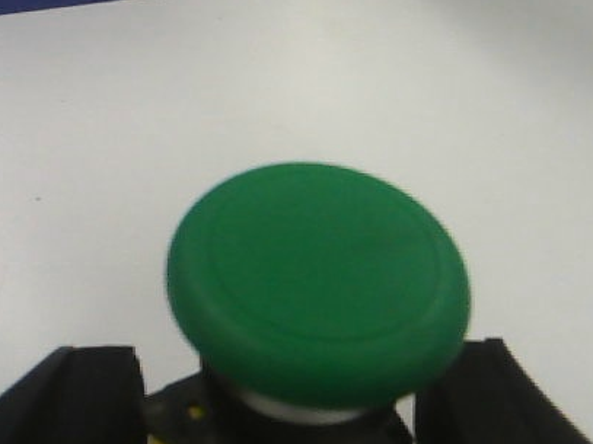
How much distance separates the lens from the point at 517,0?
0.317 metres

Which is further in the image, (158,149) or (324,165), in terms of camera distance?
(158,149)

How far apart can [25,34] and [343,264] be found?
22.2cm

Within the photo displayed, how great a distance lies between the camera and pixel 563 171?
0.746ft

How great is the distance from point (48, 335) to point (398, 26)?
191 mm

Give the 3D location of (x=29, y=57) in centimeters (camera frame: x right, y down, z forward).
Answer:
(-9.3, -5.8, 24.9)

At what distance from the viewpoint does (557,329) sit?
0.586ft

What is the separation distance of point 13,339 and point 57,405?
7.2 cm

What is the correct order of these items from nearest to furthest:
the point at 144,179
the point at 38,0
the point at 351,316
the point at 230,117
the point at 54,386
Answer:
the point at 351,316
the point at 54,386
the point at 144,179
the point at 230,117
the point at 38,0

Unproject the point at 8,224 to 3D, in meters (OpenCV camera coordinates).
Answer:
(-0.076, 0.001, 0.187)

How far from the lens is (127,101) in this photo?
0.771 feet

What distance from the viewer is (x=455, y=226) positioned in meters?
0.203

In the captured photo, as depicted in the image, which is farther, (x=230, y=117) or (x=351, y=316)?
(x=230, y=117)

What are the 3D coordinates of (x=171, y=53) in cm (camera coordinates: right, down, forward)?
(-4.6, -6.1, 26.0)

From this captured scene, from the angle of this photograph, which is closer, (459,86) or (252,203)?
(252,203)

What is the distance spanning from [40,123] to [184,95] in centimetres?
4.7

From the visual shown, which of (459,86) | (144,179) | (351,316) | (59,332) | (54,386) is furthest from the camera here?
(459,86)

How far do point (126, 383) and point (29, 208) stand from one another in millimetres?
106

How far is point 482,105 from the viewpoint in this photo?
0.824ft

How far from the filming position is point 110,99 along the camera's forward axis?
0.770ft

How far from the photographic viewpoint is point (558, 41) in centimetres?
29.1

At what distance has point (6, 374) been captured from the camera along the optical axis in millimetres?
154
